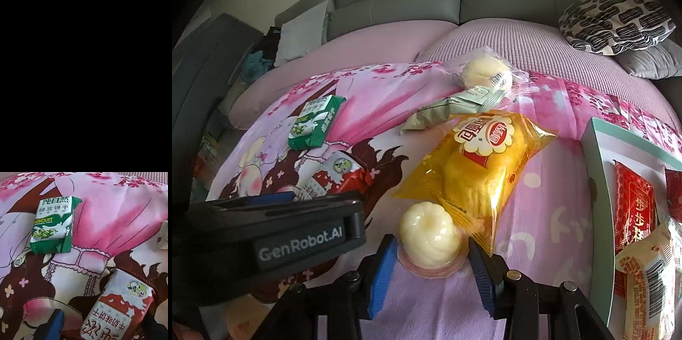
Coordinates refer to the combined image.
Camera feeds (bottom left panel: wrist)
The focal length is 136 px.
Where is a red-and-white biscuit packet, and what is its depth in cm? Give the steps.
Pixel: (119, 312)
Endpoints: (96, 301), (139, 325)
Span in the image = sqrt((139 - 96)^2 + (325 - 301)^2) = 49 px
Physical span: about 3.9 cm
Depth = focal length * physical span / span in the image = 136 * 3.9 / 49 = 10.8 cm
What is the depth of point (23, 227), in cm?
14.7
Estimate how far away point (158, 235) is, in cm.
15.3
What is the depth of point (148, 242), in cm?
14.9
